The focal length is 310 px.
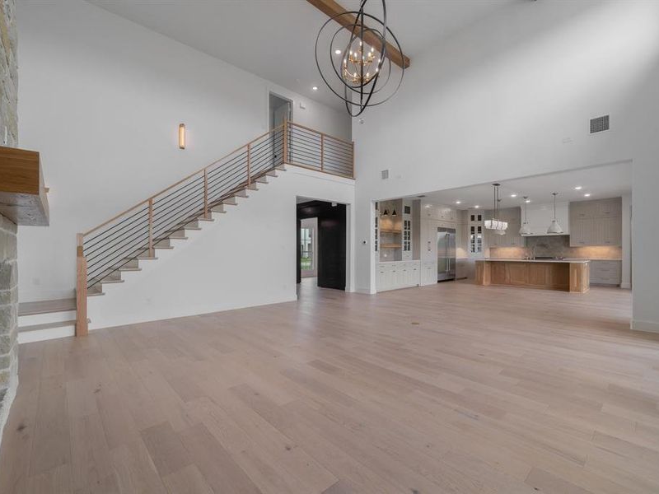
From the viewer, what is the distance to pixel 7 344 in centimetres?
232

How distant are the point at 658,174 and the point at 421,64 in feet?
16.5

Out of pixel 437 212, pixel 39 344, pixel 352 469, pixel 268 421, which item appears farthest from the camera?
pixel 437 212

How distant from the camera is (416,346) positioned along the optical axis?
357cm

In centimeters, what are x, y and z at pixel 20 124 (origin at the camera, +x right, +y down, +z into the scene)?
(-495, -196, 518)

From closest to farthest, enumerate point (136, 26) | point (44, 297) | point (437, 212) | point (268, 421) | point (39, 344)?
point (268, 421) → point (39, 344) → point (44, 297) → point (136, 26) → point (437, 212)

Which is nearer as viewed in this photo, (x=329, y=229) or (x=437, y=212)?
(x=329, y=229)

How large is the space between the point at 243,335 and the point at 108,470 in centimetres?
251

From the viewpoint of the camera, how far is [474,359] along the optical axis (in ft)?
10.1

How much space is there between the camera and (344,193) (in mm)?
8122

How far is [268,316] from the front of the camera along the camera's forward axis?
17.3ft

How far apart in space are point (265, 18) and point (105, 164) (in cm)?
421

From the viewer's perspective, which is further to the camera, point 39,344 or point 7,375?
point 39,344

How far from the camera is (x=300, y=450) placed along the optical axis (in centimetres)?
172

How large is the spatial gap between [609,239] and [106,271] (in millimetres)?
13179

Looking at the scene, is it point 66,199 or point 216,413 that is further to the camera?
point 66,199

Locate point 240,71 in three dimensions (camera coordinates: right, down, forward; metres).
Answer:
(-2.21, -4.40, 7.86)

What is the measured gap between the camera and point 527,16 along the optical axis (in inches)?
213

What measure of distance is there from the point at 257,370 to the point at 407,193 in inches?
215

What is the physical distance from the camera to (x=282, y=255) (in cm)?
682

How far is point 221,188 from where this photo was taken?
7.29m

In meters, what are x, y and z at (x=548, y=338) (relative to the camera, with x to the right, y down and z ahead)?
(2.73, 1.14, 3.76)

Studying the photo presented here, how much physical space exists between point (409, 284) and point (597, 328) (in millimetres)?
5467
